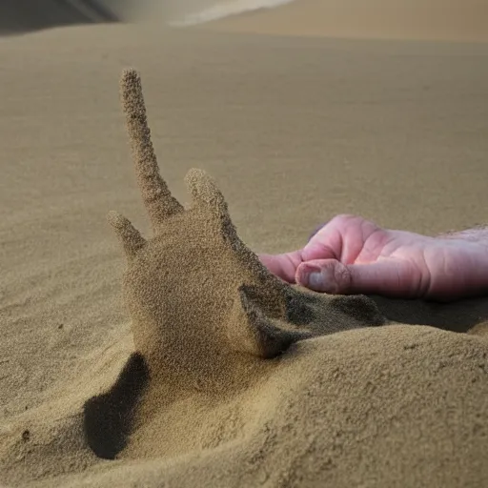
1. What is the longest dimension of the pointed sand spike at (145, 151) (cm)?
8.0
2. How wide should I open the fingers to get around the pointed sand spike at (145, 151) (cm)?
1.0
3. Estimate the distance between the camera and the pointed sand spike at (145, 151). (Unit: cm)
59.5
